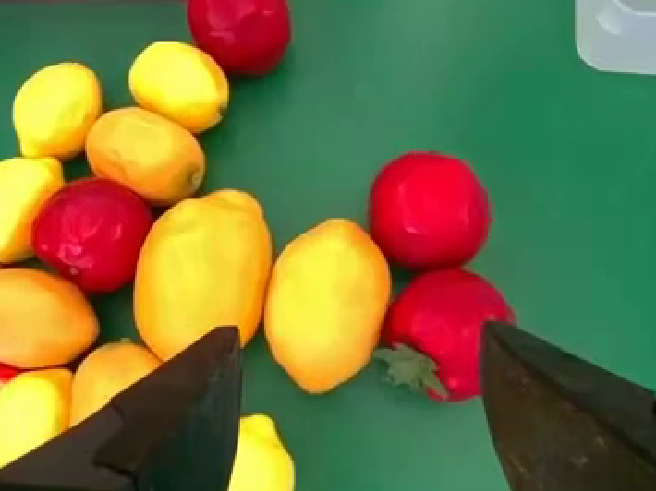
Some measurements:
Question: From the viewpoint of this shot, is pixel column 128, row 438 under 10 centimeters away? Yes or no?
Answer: yes

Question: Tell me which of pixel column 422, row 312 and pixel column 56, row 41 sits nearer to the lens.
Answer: pixel column 422, row 312

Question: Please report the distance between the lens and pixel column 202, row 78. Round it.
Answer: Depth: 38 centimeters.

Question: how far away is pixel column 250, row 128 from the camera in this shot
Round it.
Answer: Approximately 42 centimeters.

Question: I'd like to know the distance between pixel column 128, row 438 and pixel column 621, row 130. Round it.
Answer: It's about 42 centimeters.

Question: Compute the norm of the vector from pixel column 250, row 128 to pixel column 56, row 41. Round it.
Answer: Close to 17 centimeters.

